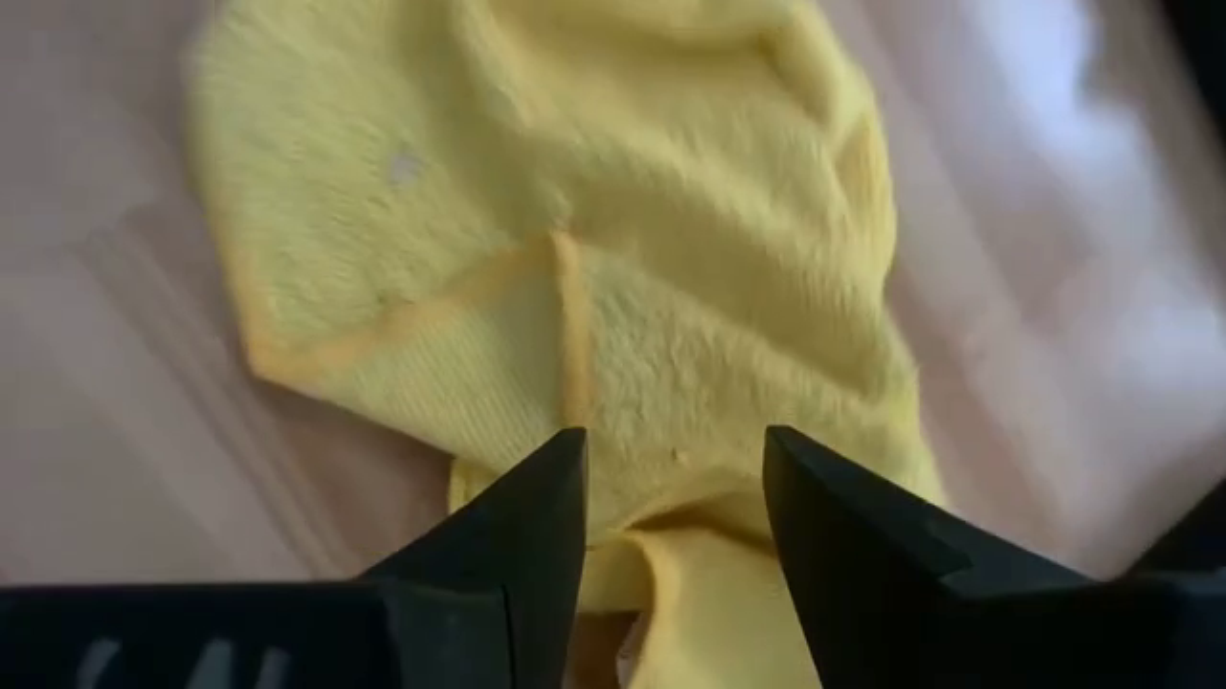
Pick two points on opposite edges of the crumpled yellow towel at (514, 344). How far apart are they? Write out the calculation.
True size ≈ 16.4 cm
Edge pixels: (244, 344), (907, 344)
Size in the image = 907 - 244 = 663 px
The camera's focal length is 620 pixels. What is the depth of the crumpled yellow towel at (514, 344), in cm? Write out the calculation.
Distance = focal length · true size / size in the image = 620 · 16.4 / 663 = 15.3 cm
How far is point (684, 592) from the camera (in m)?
0.156
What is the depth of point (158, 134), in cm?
14.0
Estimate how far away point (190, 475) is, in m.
0.146
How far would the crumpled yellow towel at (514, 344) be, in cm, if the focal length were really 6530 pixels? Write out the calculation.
Distance = focal length · true size / size in the image = 6530 · 16.4 / 663 = 161.5 cm
